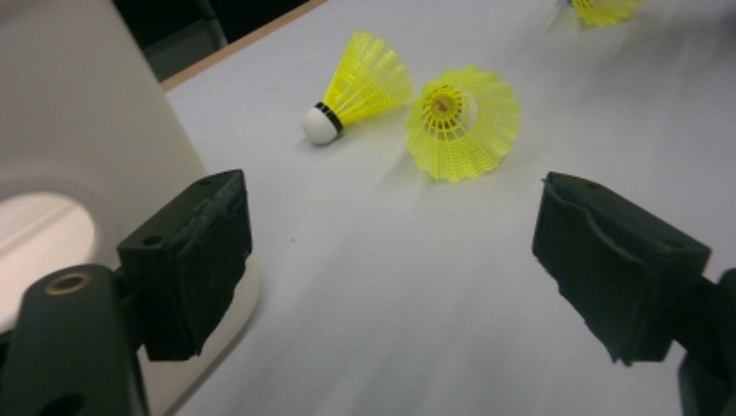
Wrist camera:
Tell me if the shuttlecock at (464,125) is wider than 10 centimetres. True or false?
False.
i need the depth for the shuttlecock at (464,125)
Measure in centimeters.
The depth is 22.6 centimetres.
